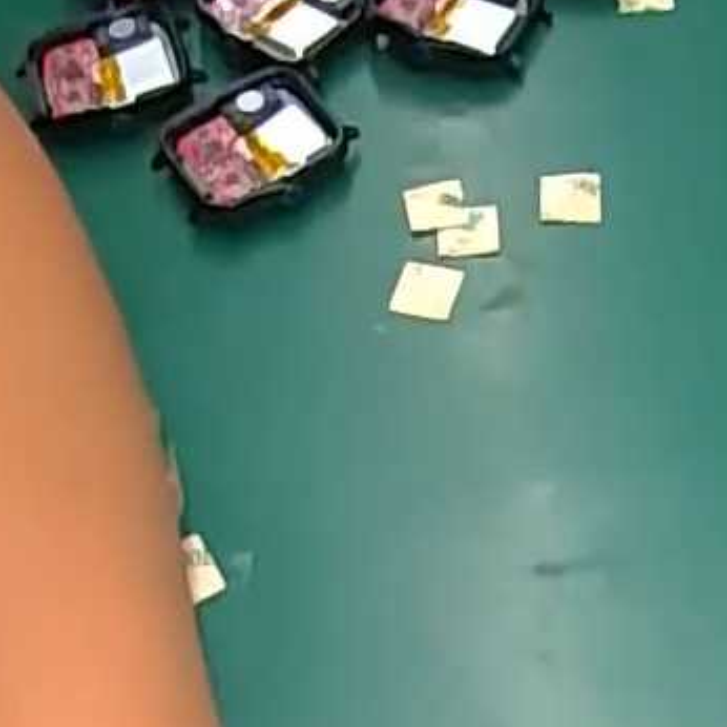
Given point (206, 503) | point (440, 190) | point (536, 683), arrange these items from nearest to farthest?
1. point (536, 683)
2. point (206, 503)
3. point (440, 190)

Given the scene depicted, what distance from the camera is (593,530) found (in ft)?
0.956

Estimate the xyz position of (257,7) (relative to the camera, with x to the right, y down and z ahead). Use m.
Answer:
(-0.030, -0.101, 0.379)

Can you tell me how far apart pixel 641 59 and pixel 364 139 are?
0.081 metres

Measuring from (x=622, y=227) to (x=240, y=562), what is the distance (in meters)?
0.127

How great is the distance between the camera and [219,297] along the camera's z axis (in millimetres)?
336

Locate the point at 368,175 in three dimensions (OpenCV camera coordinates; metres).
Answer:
(0.001, -0.050, 0.356)

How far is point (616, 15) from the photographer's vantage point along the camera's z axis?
37.4 cm

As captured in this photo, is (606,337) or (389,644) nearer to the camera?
(389,644)

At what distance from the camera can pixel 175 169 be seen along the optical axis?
1.160 feet

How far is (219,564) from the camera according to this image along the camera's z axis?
0.978 feet

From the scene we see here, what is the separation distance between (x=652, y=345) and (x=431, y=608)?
0.271 feet

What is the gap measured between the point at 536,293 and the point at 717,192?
0.191 feet

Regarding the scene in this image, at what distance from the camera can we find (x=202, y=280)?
1.118 ft

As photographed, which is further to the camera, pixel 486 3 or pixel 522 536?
pixel 486 3

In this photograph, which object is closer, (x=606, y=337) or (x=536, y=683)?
(x=536, y=683)

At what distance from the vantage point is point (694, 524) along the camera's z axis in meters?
0.292

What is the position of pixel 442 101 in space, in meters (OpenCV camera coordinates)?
(0.022, -0.071, 0.362)

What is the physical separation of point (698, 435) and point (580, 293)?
0.046 m

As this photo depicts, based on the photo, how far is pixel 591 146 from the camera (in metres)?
0.346

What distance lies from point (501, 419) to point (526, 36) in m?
0.119

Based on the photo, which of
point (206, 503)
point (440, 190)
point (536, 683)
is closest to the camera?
point (536, 683)

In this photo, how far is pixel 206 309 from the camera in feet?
1.097
